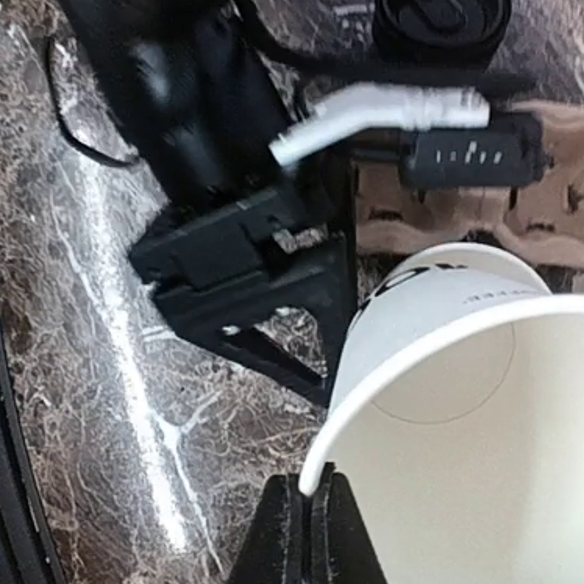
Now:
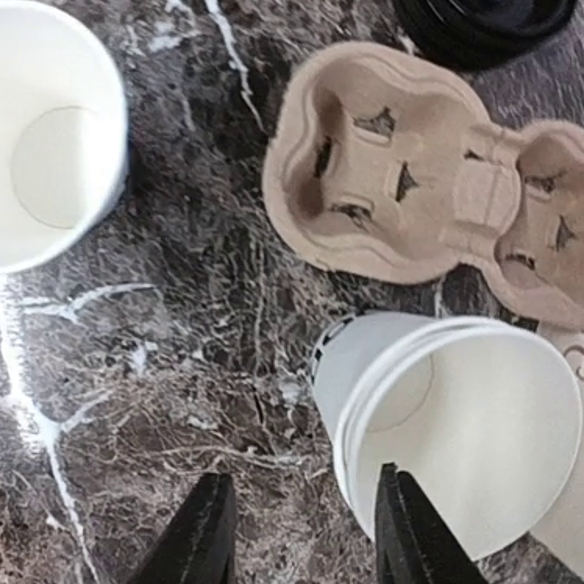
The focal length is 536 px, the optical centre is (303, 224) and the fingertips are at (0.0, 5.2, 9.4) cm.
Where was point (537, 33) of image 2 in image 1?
[487, 37]
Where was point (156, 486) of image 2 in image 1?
[265, 471]
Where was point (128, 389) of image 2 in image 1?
[233, 389]
